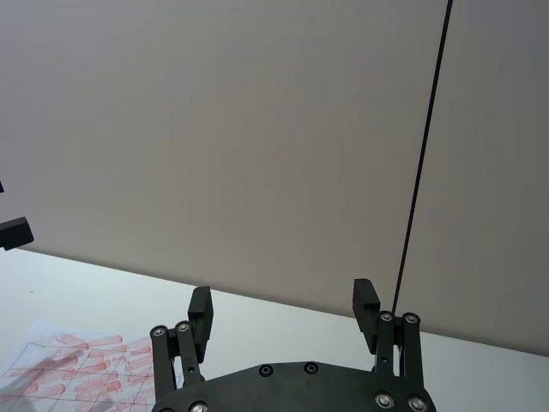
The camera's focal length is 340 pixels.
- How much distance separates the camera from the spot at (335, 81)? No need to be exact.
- around 0.35 m
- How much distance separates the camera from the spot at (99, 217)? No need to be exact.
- around 0.55 m
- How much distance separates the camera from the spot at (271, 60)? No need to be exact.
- around 0.37 m
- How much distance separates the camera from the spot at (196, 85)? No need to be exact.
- around 0.41 m
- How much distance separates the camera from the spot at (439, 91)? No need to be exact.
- around 0.32 m
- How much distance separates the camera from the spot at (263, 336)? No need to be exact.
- around 0.42 m
